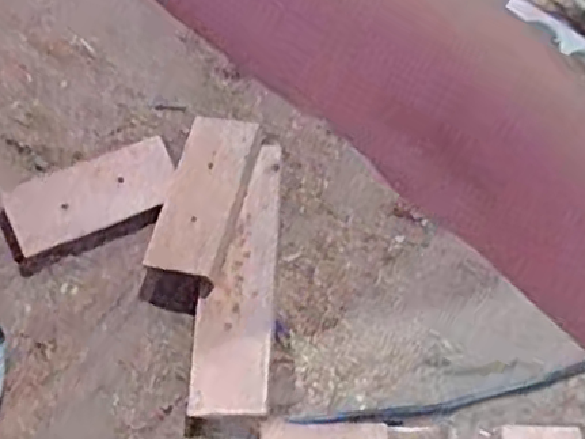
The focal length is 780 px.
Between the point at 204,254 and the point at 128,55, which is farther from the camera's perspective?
the point at 128,55

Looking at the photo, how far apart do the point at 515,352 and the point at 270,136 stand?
245 millimetres

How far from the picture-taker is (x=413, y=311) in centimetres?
57.0

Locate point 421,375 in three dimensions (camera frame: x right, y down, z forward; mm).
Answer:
(91, 110, 547)

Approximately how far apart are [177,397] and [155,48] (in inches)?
11.51

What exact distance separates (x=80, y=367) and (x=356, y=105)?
369 mm

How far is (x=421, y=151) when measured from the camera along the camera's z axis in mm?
245

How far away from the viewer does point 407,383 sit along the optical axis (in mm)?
545

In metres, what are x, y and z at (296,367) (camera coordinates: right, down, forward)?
(0.003, 0.104, 0.547)

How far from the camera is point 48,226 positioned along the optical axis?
0.563 meters

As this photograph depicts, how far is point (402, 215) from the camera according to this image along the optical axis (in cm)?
59.7

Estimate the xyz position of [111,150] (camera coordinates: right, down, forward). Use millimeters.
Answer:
(-137, -53, 594)

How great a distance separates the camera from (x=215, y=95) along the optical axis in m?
0.633

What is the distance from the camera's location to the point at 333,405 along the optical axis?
0.537 meters

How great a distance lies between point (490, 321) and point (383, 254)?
0.092 meters

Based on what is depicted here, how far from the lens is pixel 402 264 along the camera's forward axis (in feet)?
1.920

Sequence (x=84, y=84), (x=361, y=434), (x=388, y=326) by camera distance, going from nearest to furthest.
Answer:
(x=361, y=434), (x=388, y=326), (x=84, y=84)

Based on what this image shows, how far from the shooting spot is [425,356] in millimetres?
554

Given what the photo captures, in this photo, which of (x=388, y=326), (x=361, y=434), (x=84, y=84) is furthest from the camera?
(x=84, y=84)

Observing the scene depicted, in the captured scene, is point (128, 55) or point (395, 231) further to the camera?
point (128, 55)

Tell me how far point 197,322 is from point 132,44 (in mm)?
255

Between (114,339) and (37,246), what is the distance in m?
0.087
